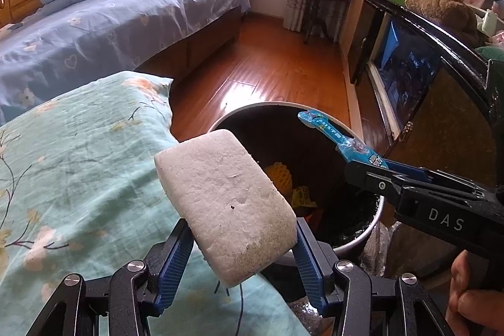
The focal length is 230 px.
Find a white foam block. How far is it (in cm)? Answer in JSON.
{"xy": [241, 223], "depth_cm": 10.0}
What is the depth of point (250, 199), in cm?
10.8
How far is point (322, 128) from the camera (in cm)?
18.6
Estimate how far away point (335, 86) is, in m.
1.29
